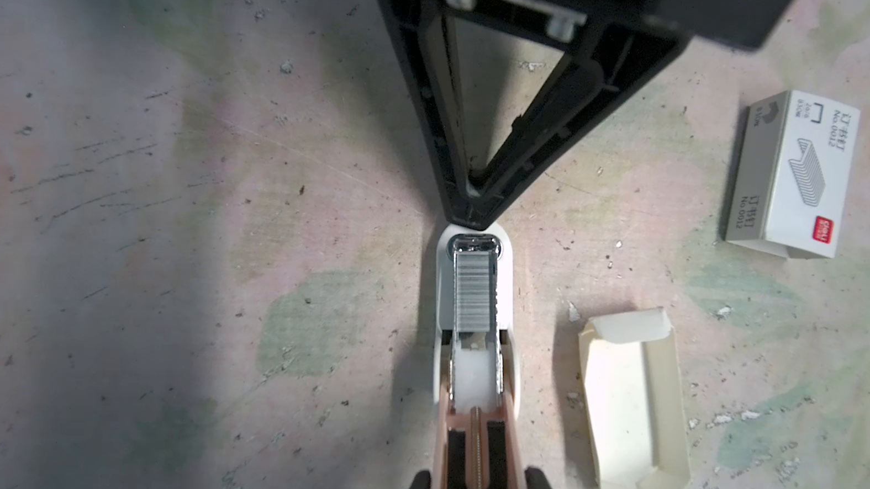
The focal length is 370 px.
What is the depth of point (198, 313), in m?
0.131
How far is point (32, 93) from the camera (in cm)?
12.7
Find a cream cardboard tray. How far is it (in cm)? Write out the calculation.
Position in the image: (632, 413)
Edges: (589, 426), (684, 411)
Span in the image = sqrt((684 - 589)^2 + (426 - 411)^2) = 96 px
Physical span ≈ 3.5 cm
Distance = focal length * physical span / span in the image = 370 * 3.5 / 96 = 13.5 cm
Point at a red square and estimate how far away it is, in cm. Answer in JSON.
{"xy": [823, 230], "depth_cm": 13.9}
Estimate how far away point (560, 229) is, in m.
0.145
